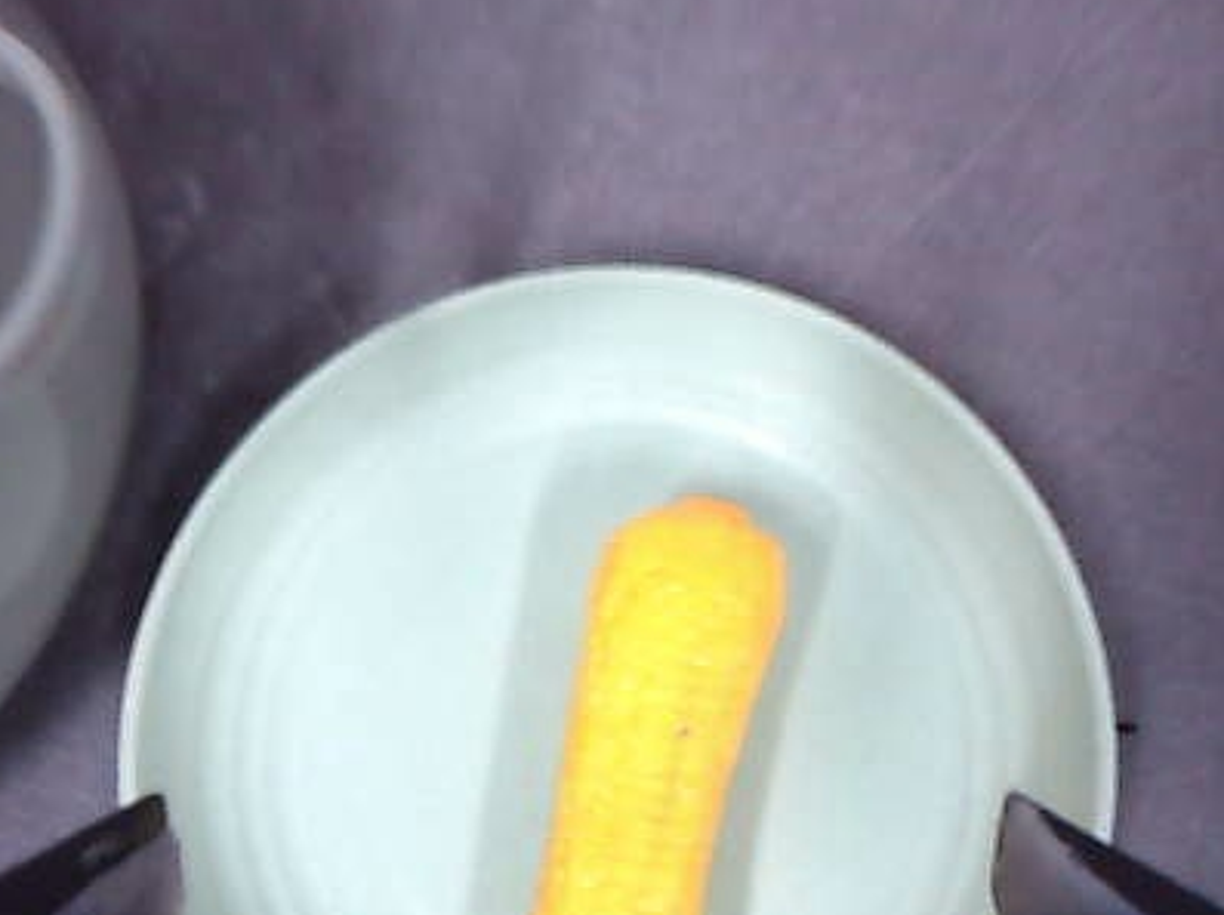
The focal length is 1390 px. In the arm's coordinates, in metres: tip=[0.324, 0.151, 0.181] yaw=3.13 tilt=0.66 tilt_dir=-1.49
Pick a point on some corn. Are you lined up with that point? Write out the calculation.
Corn: at (642, 830)
Going straight down, the gripper lands at: (629, 901)
Error right in the image ≈ 0.003 m
Error up in the image ≈ 0.014 m
Image right, in the arm's axes = (cos(yaw), sin(yaw)) = (cos(3.13), sin(3.13)) = (-1.000, 0.012)
Image up, in the arm's axes = (-sin(yaw), cos(yaw)) = (-0.012, -1.000)
Move = error right × image right + error up × image up = 0.003 × (-1.000, 0.012) + 0.014 × (-0.012, -1.000) = (-0.003, -0.014) m
Target = tip + move = (0.324, 0.151) + (-0.003, -0.014) = (0.321, 0.137) m
Distance to move = √((-0.003)² + (-0.014)²) = 0.014 m
Lined up (within 0.02 m)? 0.014 < 0.02, so yes
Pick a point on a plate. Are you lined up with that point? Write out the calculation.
Plate: at (349, 630)
Going straight down, the gripper lands at: (629, 901)
Error right in the image ≈ -0.065 m
Error up in the image ≈ 0.061 m
Image right, in the arm's axes = (cos(yaw), sin(yaw)) = (cos(3.13), sin(3.13)) = (-1.000, 0.012)
Image up, in the arm's axes = (-sin(yaw), cos(yaw)) = (-0.012, -1.000)
Move = error right × image right + error up × image up = -0.065 × (-1.000, 0.012) + 0.061 × (-0.012, -1.000) = (0.064, -0.062) m
Target = tip + move = (0.324, 0.151) + (0.064, -0.062) = (0.388, 0.089) m
Distance to move = √(0.064² + (-0.062)²) = 0.089 m
Lined up (within 0.02 m)? 0.089 ≥ 0.02, so no
